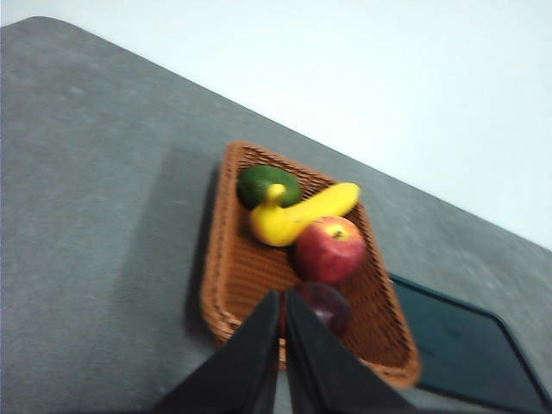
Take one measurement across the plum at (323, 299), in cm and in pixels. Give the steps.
True span ≈ 4.8 cm
Opposite edges: (306, 282), (347, 323)
Span in pixels = √((347 - 306)² + (323 - 282)²) = 58 px
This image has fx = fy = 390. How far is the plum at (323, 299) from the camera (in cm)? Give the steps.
Distance = focal length × true span / span in pixels = 390 × 4.8 / 58 = 32.3 cm
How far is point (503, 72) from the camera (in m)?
0.734
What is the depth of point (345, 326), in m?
0.332
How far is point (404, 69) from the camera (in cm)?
71.9
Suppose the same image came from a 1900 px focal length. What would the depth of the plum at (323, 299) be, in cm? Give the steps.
Distance = focal length × true span / span in pixels = 1900 × 4.8 / 58 = 157.2 cm
